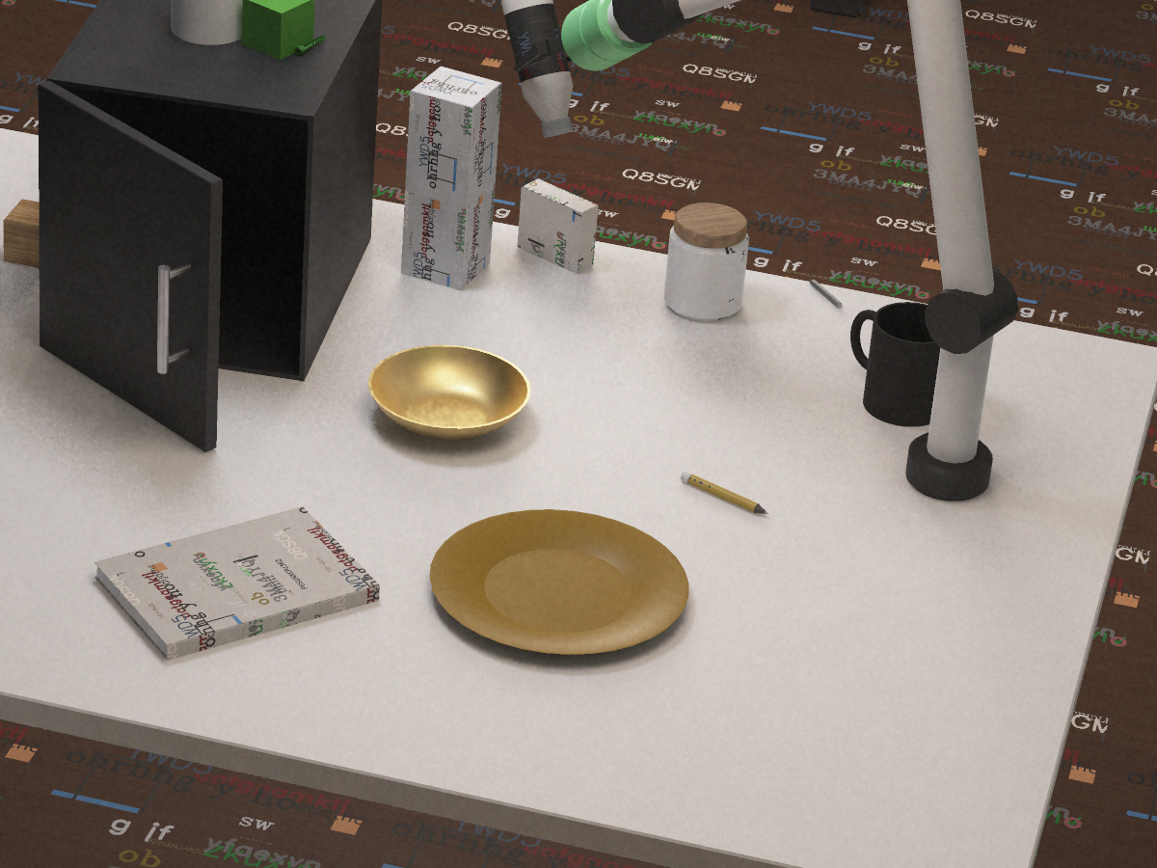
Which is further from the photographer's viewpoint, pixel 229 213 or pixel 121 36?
pixel 229 213

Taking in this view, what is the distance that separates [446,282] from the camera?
3.854 m

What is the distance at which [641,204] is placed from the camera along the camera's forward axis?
5.614 metres

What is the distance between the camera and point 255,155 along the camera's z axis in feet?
12.815

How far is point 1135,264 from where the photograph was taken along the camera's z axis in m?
5.563

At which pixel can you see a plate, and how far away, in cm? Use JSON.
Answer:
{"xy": [559, 582], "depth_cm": 339.3}

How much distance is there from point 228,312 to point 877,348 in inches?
26.04

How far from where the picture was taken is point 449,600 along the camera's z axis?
3.337m

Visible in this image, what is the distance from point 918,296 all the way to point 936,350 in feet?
5.903

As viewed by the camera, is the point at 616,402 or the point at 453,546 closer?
the point at 453,546

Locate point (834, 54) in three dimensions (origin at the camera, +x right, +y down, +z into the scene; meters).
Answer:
(0.423, -0.627, 6.116)

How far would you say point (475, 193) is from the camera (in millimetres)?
3813

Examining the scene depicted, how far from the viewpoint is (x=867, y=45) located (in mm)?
6154

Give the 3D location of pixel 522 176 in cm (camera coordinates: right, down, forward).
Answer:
(-8.6, -39.5, 566.7)

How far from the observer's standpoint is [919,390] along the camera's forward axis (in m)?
3.660

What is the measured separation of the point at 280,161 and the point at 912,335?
0.702 metres

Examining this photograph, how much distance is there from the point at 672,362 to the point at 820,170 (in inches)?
80.53

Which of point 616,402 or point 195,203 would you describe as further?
point 616,402
